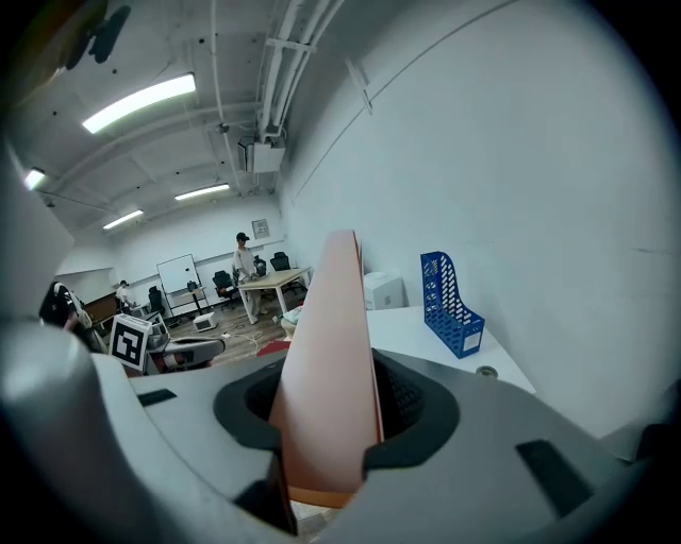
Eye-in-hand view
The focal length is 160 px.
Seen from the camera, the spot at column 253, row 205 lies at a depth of 4.2 m.
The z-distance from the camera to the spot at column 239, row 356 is 1.8 m.
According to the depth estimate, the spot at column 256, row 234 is 4.4 m from the camera.
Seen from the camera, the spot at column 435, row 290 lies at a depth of 0.6 m.
